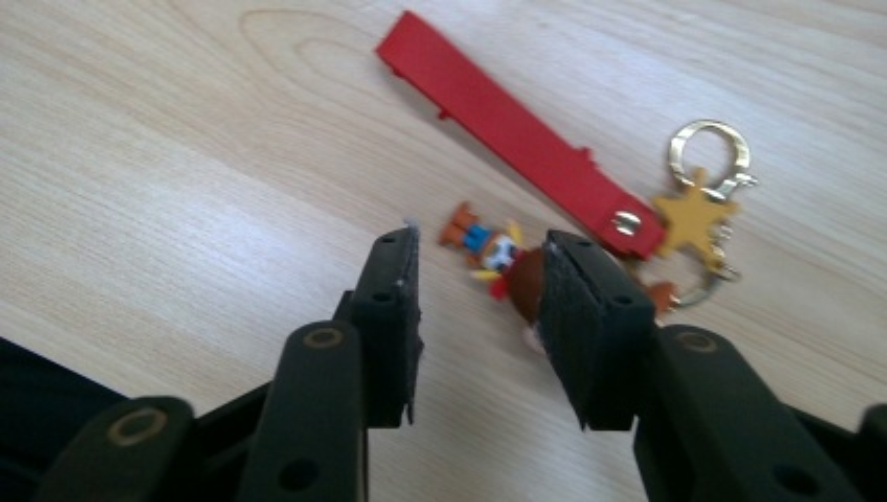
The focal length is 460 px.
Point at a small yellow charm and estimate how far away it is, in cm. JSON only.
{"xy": [691, 214], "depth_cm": 15.0}
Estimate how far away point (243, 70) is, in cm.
15.5
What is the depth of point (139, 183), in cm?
15.9
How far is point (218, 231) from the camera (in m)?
0.16
